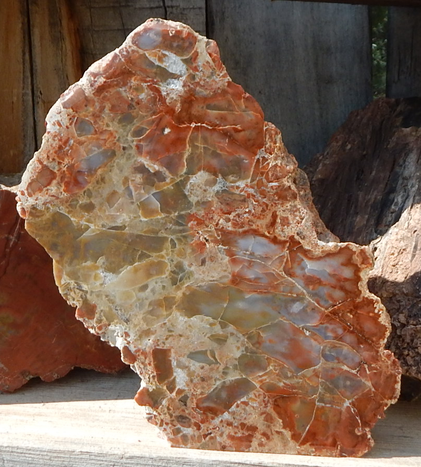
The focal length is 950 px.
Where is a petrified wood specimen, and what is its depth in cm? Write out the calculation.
Position in the image: (206, 254)
Edges: (87, 73), (338, 455)
Span in pixels = √((338 − 87)² + (455 − 73)²) = 457 px
True span ≈ 24.0 cm
Depth = focal length × true span / span in pixels = 950 × 24.0 / 457 = 49.9 cm
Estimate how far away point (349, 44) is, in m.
0.66
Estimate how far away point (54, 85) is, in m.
0.67
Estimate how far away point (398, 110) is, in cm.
63.8
